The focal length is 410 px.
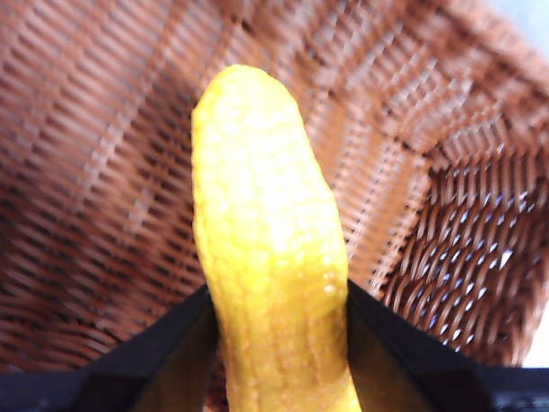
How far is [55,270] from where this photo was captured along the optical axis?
0.538ft

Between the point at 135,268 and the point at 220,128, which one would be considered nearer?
the point at 220,128

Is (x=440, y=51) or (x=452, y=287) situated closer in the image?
(x=440, y=51)

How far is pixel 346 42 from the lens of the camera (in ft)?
0.587

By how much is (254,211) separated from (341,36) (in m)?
0.112

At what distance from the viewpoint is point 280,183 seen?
0.102 m

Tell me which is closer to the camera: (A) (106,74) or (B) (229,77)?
(B) (229,77)

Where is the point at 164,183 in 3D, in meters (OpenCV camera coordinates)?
(-0.047, -0.010, 0.177)

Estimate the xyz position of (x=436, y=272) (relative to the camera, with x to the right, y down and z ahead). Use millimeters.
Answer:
(84, 34, 210)

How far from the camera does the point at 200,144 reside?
105 mm

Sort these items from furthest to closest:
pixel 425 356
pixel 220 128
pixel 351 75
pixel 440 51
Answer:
pixel 351 75
pixel 440 51
pixel 220 128
pixel 425 356

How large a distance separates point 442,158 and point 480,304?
3.01 inches

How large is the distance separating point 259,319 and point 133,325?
0.308 ft

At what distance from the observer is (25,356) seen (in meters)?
0.162

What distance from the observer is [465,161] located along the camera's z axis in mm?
213

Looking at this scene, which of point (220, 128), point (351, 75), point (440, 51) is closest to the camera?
point (220, 128)

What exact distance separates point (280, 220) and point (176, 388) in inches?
1.76

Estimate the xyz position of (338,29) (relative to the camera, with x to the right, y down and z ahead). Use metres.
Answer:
(0.027, -0.075, 0.174)

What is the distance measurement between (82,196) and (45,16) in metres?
0.072

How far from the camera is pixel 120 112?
173mm

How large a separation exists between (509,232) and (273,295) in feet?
0.475

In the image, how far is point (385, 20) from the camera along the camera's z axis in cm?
16.4

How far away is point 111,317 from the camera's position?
17.3cm
